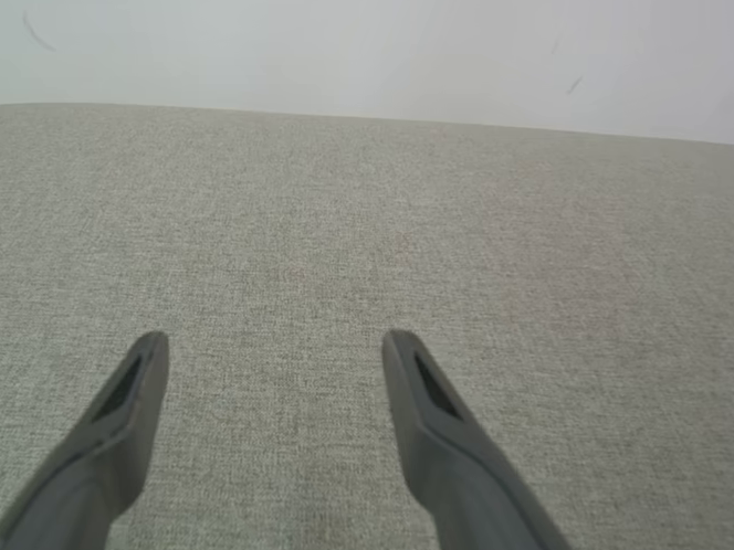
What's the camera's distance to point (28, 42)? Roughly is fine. About 50 centimeters
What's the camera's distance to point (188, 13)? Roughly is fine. About 52 centimeters
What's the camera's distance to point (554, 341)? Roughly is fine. About 22 centimeters
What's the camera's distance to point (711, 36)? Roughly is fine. About 61 centimeters
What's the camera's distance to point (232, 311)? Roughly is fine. About 20 centimeters
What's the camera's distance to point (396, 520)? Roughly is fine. About 15 centimeters
